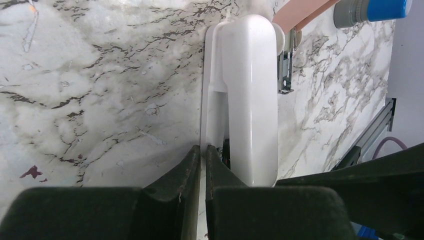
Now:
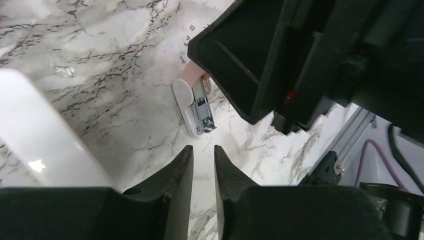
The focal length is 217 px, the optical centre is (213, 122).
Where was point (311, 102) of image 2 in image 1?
moved
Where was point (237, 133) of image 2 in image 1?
[298, 110]
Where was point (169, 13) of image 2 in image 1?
out of view
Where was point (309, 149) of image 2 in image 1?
[342, 141]
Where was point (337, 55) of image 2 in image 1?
moved
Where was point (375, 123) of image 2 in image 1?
[390, 126]
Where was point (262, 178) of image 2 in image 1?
[306, 162]
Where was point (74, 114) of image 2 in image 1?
[169, 46]
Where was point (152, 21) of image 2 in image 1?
out of view
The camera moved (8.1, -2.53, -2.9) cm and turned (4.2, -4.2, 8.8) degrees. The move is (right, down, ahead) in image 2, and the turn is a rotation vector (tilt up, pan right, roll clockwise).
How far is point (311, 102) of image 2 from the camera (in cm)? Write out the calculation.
Same point in image 1: it moved, so can't triangulate
Depth by eye ≈ 8.6 cm
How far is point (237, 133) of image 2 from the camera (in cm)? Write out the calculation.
Same point in image 1: (298, 110)
Lens distortion: small
Corrected for the turn = (298, 110) rotated by (-4.2, 4.2, -8.8) degrees = (315, 111)
Parallax in x = 315 - 237 = 78 px
Pixels from centre = 315 - 213 = 102 px
Depth = (focal length · move right - pixels from centre · move ahead) / parallax = (217 · 8.1 - 102 · (-2.9)) / 78 = (1757.7 - (-295.8)) / 78 = 2053.5 / 78 = 26.3 cm
